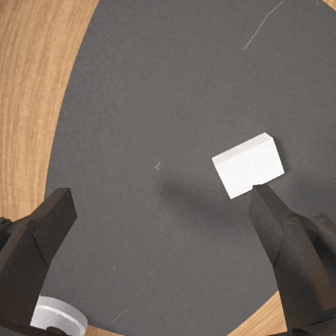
- the block at 248,164 ↔ the spot at 72,166 distance: 5.6 inches
- range the spot at 209,138 to the spot at 249,259: 5.5 inches
- distance camera to the spot at 148,132: 6.8 inches
- camera range to the block at 248,164: 6.4 inches
- distance between the spot at 17,91 and the spot at 249,293: 13.1 inches
- the spot at 17,91 observed depth: 6.5 inches
- distance camera to the spot at 72,166: 7.3 inches
